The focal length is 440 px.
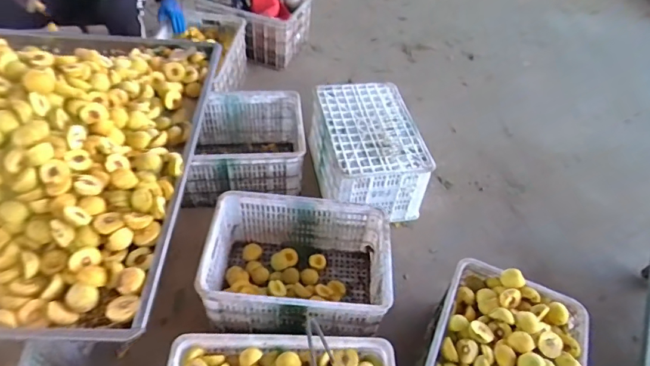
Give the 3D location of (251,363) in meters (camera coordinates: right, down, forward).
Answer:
(-0.171, 0.424, 1.030)

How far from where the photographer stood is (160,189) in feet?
3.575

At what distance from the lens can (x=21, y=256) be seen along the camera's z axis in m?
0.933

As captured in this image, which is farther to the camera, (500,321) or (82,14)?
(82,14)

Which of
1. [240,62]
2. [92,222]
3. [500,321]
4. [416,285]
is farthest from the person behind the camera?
[240,62]

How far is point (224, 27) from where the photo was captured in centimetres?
193.5

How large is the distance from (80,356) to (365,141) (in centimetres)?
101.8

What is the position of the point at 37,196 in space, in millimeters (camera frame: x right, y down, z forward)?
(-638, 30, 977)

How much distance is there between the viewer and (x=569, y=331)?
1.136 meters

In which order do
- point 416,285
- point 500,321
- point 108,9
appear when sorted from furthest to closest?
point 108,9 → point 416,285 → point 500,321

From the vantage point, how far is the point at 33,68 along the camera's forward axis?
1.094m

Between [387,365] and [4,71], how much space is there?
115.9 cm

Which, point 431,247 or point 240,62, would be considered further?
point 240,62

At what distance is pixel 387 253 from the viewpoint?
1238 millimetres

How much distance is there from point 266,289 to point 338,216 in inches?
12.16

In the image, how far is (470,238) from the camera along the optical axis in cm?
158.4

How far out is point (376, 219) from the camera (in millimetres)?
1345

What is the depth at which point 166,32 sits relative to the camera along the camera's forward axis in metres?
1.836

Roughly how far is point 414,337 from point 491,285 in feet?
1.349

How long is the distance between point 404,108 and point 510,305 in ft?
2.522

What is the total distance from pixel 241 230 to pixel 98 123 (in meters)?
0.538

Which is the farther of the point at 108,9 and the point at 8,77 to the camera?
the point at 108,9

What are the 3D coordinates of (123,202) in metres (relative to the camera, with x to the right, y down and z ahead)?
(-0.478, 0.046, 1.045)
